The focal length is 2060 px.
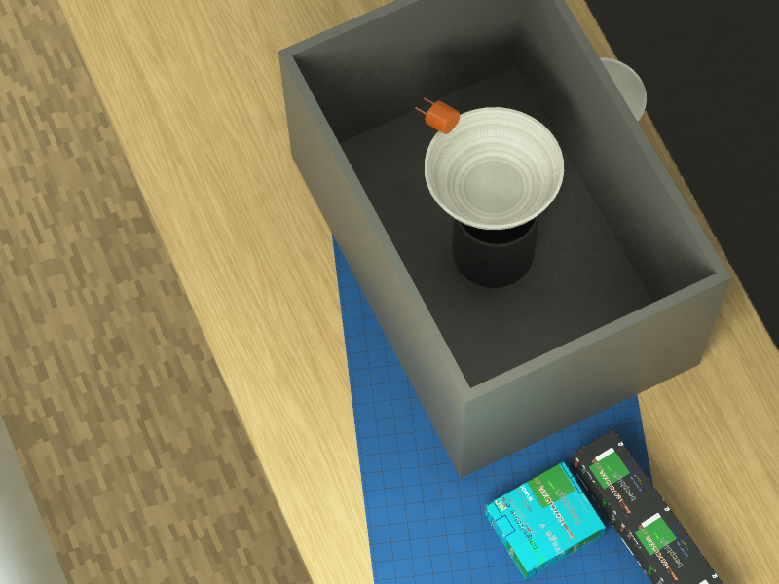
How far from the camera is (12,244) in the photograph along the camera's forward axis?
302.2cm

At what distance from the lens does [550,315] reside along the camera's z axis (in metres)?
2.02

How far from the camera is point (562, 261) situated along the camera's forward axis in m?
2.04

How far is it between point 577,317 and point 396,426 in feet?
0.69

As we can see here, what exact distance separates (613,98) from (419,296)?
0.26 m

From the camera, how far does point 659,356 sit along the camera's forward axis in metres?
1.91

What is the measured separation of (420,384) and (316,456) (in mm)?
123

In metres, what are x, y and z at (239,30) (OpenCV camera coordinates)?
(-0.157, -0.273, 2.144)

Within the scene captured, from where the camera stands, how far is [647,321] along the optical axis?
1.79 metres

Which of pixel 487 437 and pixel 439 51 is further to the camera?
pixel 439 51

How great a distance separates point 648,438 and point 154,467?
42.98 inches

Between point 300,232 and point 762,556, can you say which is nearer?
point 762,556

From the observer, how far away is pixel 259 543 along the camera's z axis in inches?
112.05

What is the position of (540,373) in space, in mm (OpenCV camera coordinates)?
(131, 70, 1780)

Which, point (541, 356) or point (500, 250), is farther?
point (500, 250)

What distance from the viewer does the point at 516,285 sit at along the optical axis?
2.03 meters

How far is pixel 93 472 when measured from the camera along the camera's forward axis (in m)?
2.89
